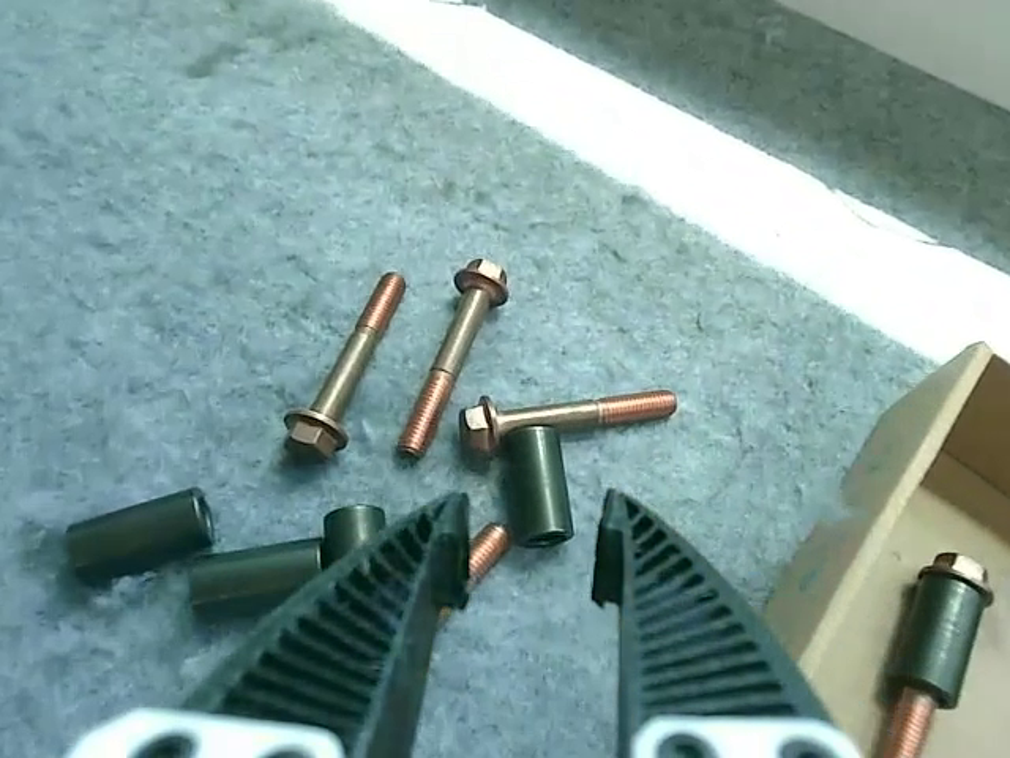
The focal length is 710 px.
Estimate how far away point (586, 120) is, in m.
0.32
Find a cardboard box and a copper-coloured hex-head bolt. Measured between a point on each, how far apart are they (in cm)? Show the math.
Cardboard box: pixel (903, 482), depth ≈ 19.1 cm
Copper-coloured hex-head bolt: pixel (482, 280), depth ≈ 25.2 cm
Difference in the image plane ≈ 13.2 cm
Depth difference = 25.2 - 19.1 = 6.1 cm
Distance = √(difference in the image plane² + depth difference²) = √(13.2² + 6.1²) = 14.5 cm
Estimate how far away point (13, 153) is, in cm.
27.0
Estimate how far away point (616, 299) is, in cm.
27.4
